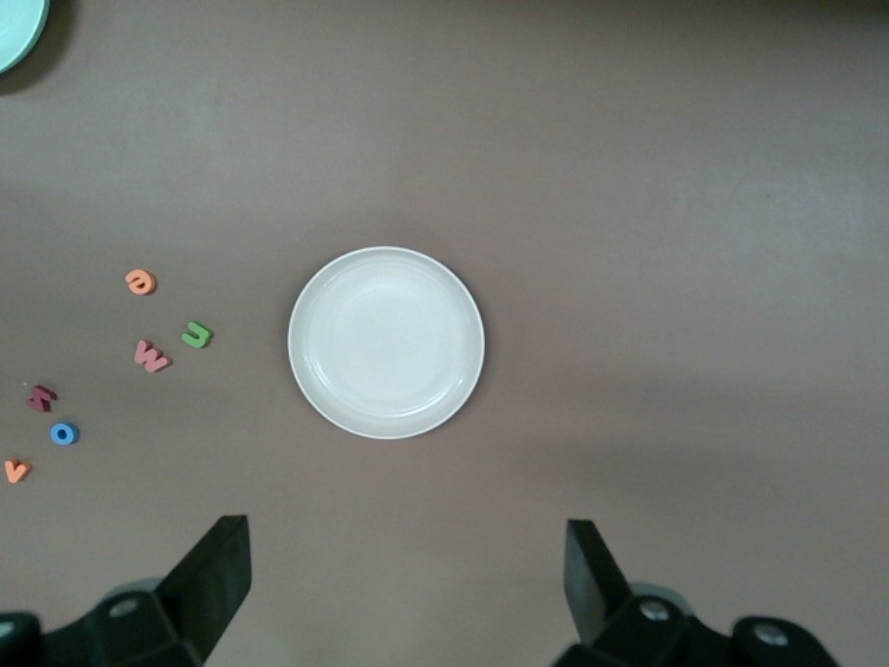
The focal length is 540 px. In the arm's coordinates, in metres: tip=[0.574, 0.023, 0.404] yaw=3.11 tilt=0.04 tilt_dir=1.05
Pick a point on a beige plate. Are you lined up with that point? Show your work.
Beige plate: pixel (313, 382)
Where the gripper would land: (440, 335)
Gap right in the image ≈ -0.135 m
Gap up in the image ≈ -0.047 m
Image right, in the arm's axes = (cos(yaw), sin(yaw)) = (cos(3.11), sin(3.11)) = (-1.000, 0.032)
Image up, in the arm's axes = (-sin(yaw), cos(yaw)) = (-0.032, -1.000)
Move = gap right × image right + gap up × image up = -0.135 × (-1.000, 0.032) + (-0.047) × (-0.032, -1.000) = (0.137, 0.043) m
New position = tip + move = (0.574, 0.023) + (0.137, 0.043) = (0.711, 0.066) m
Length of the move = √(0.137² + 0.043²) = 0.144 m
Lined up (within 0.02 m)? 0.144 ≥ 0.02, so no
